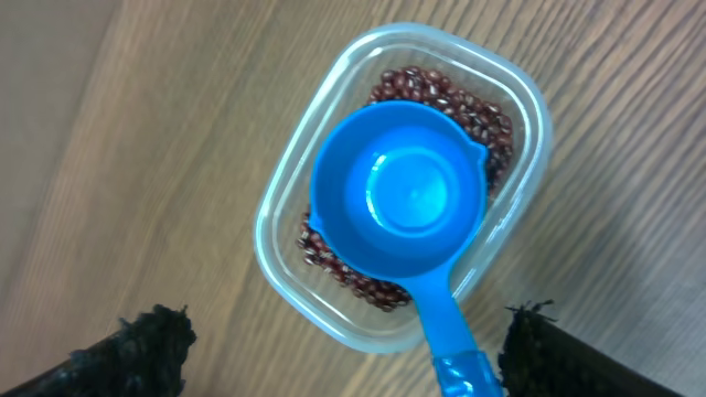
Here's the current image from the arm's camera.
Operator: Is point (116, 216) located more distant from the camera compared to the blue scoop near (402, 204)?
Robot: Yep
Operator: Is point (233, 50) located more distant from the camera compared to point (265, 199)?
Robot: Yep
Operator: Is point (666, 226) located more distant from the camera compared to point (167, 153)?
Robot: Nope
Operator: How much is the distance from point (233, 50) to the blue scoop near (402, 204)? Round it. Use a full sentence.
Robot: Going straight from point (233, 50) to the blue scoop near (402, 204) covers 8 inches.
Operator: How far apart, point to point, are point (666, 226) and point (167, 153)? Round it. Use a full sentence.
Robot: The distance separating point (666, 226) and point (167, 153) is roughly 14 inches.
Operator: How much distance separates the camera from point (535, 234)? Round it. Use a full sentence.
Robot: Along the camera's viewing axis, point (535, 234) is 9 inches out.
Operator: How far into the scene is point (651, 120), counting from the camera? Round it. Use a full sentence.
Robot: In camera coordinates, point (651, 120) has a depth of 8 inches.
